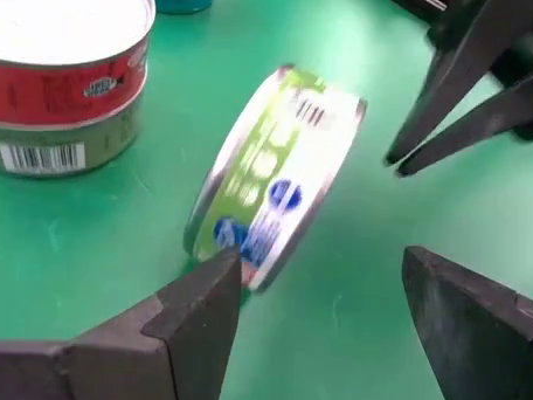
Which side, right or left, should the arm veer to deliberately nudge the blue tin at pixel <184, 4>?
left

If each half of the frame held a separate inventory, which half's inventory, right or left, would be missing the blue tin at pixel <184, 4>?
right

